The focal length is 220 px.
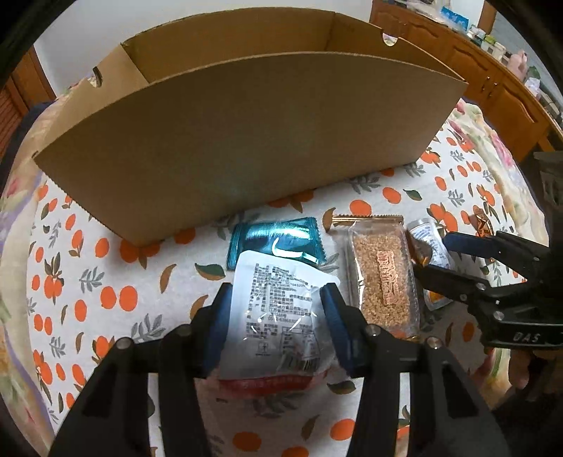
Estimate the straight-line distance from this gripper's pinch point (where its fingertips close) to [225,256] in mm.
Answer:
53

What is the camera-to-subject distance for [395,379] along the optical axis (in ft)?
0.160

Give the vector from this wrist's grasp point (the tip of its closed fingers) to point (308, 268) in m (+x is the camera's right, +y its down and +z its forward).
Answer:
(0.019, -0.012, 0.007)

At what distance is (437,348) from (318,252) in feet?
0.347

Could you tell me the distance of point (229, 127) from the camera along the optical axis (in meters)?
0.090

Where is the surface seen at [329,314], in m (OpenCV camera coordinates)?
(0.025, 0.040, 0.101)

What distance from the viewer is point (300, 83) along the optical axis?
3.13 inches

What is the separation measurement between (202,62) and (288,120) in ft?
0.788

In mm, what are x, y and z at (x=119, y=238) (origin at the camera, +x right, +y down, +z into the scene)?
(-148, 4, 160)

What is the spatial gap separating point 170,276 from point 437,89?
0.251 metres

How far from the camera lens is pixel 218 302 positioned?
0.096m

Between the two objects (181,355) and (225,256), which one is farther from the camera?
(225,256)

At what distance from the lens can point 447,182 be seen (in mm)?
207

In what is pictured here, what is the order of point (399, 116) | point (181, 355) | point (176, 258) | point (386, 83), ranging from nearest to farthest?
point (181, 355) < point (386, 83) < point (399, 116) < point (176, 258)

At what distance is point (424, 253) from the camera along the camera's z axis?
14.8cm

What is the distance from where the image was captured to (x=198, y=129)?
3.29 inches

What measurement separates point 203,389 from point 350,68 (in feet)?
0.696

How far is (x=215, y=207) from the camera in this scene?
0.493 feet

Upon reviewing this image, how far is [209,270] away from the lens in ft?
0.505

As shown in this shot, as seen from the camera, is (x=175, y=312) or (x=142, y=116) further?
(x=175, y=312)

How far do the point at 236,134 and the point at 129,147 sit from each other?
0.052 meters

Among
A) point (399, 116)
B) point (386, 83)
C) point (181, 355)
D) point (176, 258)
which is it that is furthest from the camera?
point (176, 258)

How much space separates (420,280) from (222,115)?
0.170 m

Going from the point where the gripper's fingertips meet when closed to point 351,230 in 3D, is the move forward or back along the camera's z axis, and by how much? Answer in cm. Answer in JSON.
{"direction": "forward", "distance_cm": 2.2}

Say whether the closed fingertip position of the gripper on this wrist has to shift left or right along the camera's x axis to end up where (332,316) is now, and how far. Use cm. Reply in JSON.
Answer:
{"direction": "right", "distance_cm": 2.5}

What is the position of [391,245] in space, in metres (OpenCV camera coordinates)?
(0.084, 0.009, 0.147)
